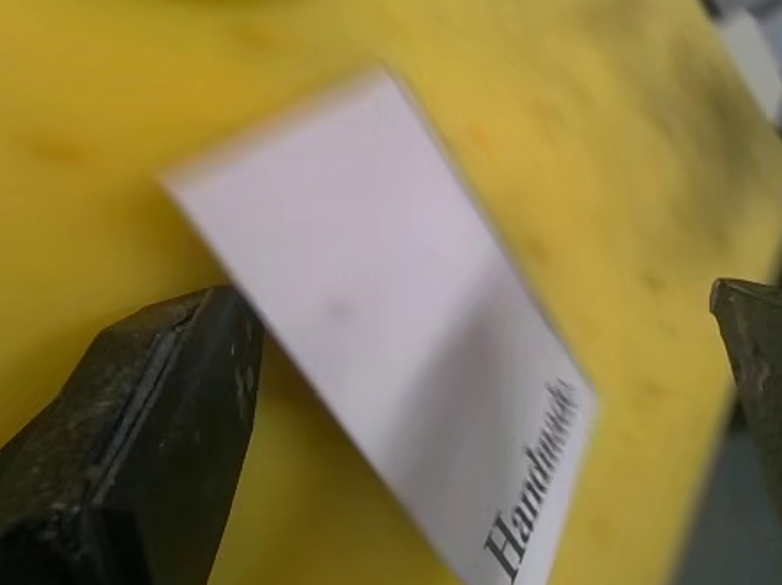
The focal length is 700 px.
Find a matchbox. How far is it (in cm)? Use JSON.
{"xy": [390, 437], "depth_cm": 9.4}
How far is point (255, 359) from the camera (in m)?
0.092
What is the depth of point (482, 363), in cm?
11.7
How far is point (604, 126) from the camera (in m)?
0.223
